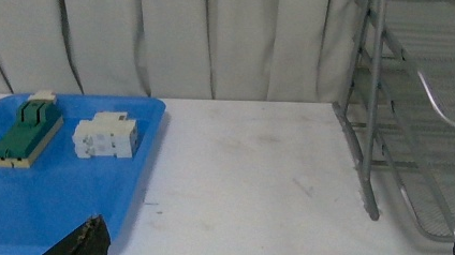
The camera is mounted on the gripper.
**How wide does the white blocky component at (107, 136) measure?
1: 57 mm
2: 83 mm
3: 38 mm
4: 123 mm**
2

